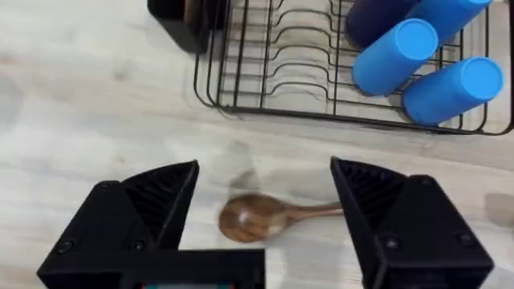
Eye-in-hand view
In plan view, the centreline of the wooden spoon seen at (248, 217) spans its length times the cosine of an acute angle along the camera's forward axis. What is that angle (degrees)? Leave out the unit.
85

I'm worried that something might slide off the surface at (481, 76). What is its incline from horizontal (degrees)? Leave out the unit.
1

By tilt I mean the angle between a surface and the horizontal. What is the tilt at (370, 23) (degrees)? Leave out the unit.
84

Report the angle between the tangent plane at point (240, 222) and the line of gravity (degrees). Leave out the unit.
76

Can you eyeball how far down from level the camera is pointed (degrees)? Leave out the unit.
83

